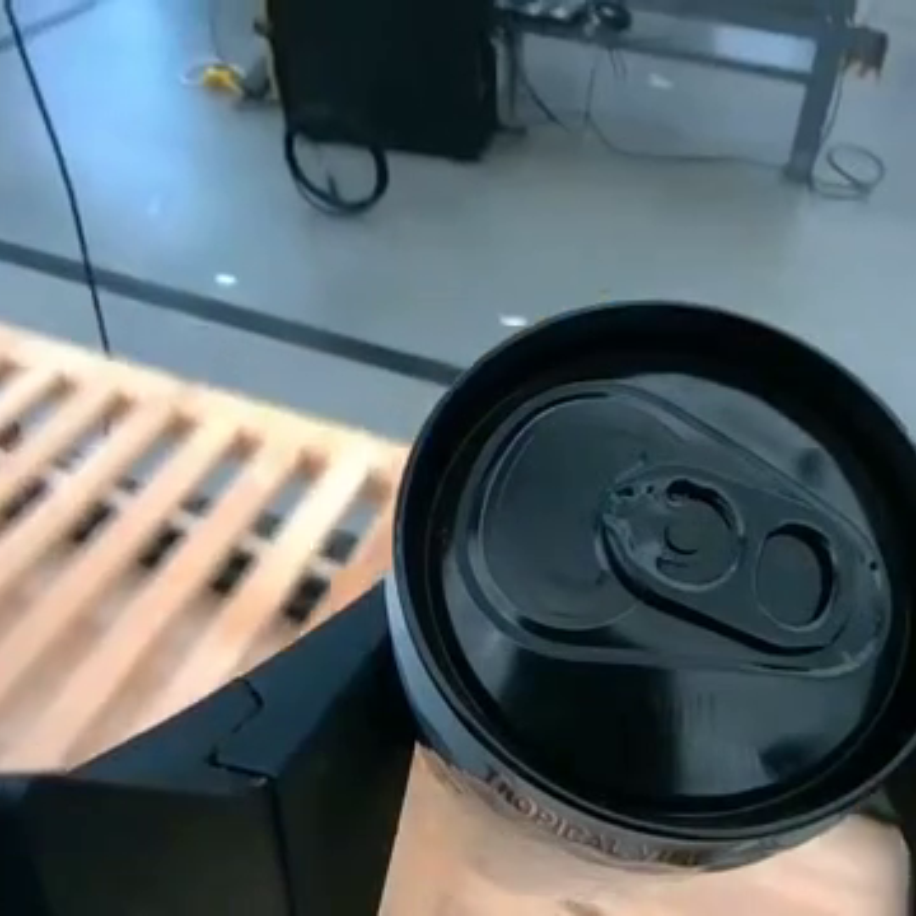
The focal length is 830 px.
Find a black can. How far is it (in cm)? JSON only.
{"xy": [680, 576], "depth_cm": 7.9}
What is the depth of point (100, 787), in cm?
4.2
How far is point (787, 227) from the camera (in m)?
2.377
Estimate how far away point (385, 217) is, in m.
2.248
